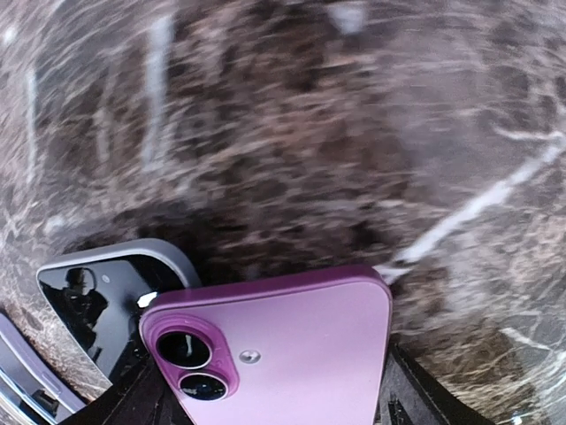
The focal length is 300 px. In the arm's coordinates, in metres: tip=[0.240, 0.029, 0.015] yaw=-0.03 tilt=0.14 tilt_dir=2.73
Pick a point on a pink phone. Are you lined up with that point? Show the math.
Pink phone: at (283, 328)
Going straight down, the gripper lands at: (275, 367)
Error right in the image ≈ 0.004 m
Error up in the image ≈ 0.029 m
Image right, in the arm's axes = (cos(yaw), sin(yaw)) = (cos(-0.03), sin(-0.03)) = (1.000, -0.030)
Image up, in the arm's axes = (-sin(yaw), cos(yaw)) = (0.030, 1.000)
Move = error right · image right + error up · image up = 0.004 · (1.000, -0.030) + 0.029 · (0.030, 1.000) = (0.005, 0.029) m
New position = tip + move = (0.240, 0.029) + (0.005, 0.029) = (0.245, 0.058) m
Distance to move = √(0.005² + 0.029²) = 0.029 m
Lined up (within 0.02 m)? 0.029 ≥ 0.02, so no
